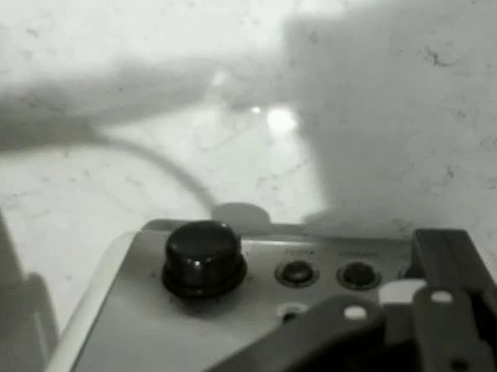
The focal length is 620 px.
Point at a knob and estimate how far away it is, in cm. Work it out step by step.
Position in the image: (202, 257)
Edges: (165, 260), (245, 260)
Apparent span = 245 - 165 = 80 px
Physical span: about 2.7 cm
Depth = focal length * physical span / apparent span = 620 * 2.7 / 80 = 20.9 cm
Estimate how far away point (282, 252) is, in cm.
23.2
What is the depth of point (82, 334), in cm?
19.6
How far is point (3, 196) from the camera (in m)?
0.265
